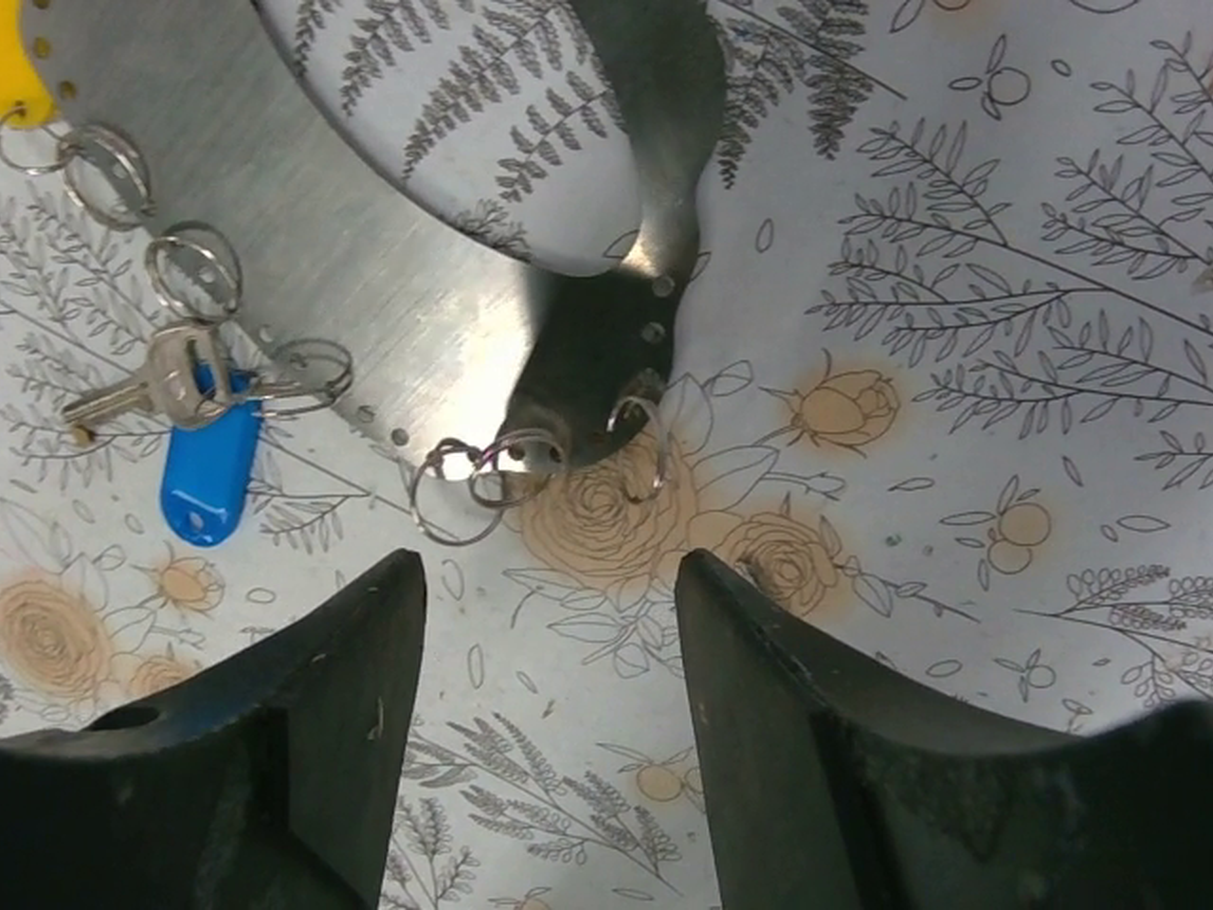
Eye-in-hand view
### Depth reading at the blue tag at 213,450? Round it.
The blue tag at 213,450 sits about 8 inches away.

### Would you say the blue tag at 213,450 is wider than 0.4 inches?
yes

